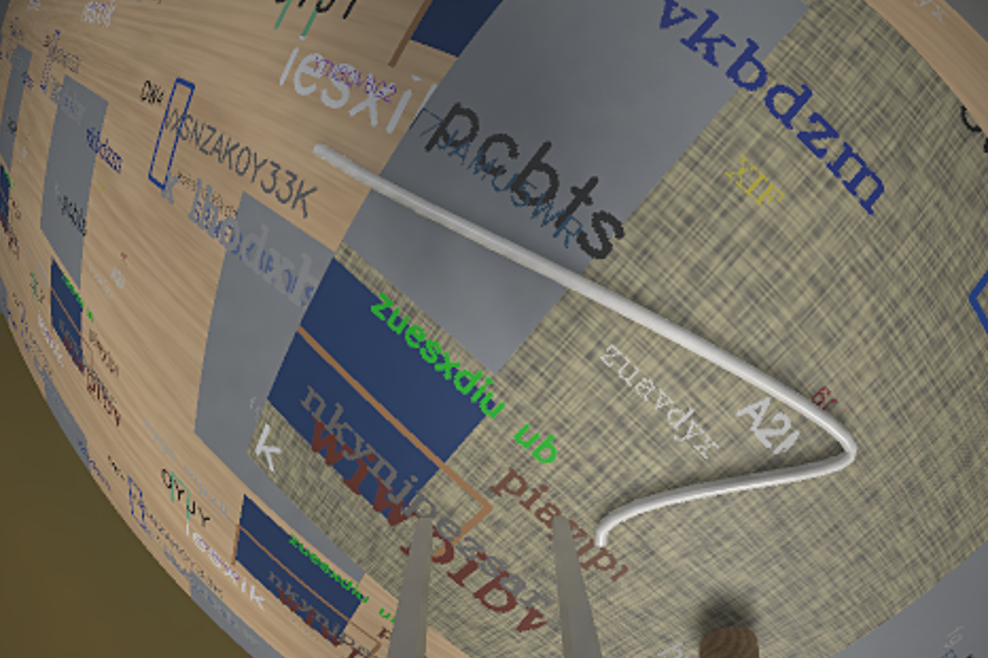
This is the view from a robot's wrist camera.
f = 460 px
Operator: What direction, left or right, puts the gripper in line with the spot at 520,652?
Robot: Right.
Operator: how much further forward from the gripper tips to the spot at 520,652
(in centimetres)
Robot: 1.3 cm.
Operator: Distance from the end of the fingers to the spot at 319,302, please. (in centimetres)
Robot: 10.5 cm.
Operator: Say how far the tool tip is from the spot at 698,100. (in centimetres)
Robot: 12.2 cm.
